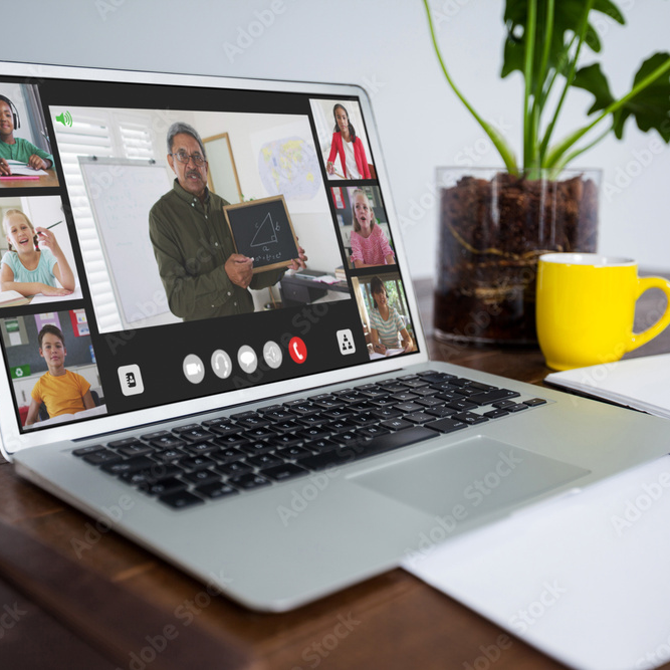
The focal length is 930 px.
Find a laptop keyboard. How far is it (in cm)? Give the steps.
Location: (297, 436)
Opposite edges: (76, 456), (542, 400)
Size in the image = sqrt((542 - 76)^2 + (456 - 400)^2) = 469 px
Real size ≈ 26.7 cm
Depth = focal length * real size / size in the image = 930 * 26.7 / 469 = 52.9 cm
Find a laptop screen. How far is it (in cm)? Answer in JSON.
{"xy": [173, 238], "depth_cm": 61.6}
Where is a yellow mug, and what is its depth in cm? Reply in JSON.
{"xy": [593, 308], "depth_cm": 72.6}
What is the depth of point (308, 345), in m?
0.66
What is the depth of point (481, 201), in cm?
80.2
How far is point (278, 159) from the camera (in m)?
0.68
